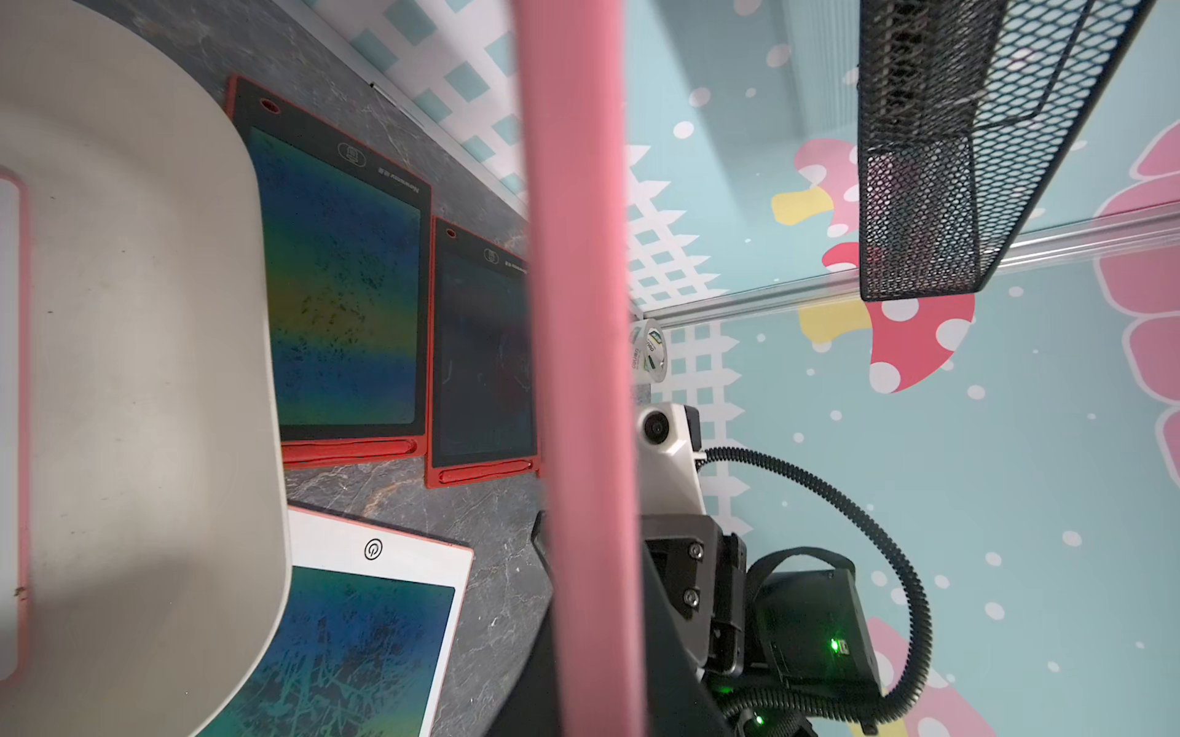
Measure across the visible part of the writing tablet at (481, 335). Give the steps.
Physical span: about 23.2 cm
Opposite edges: (481, 238), (481, 480)
Apparent span = 480 - 238 = 242 px
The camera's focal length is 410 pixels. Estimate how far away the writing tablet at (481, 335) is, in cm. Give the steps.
Depth = focal length * physical span / apparent span = 410 * 23.2 / 242 = 39.3 cm
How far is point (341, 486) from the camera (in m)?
0.28
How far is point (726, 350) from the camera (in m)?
0.78
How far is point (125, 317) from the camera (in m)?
0.20
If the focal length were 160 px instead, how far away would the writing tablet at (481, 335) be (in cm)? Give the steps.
Depth = focal length * physical span / apparent span = 160 * 23.2 / 242 = 15.3 cm
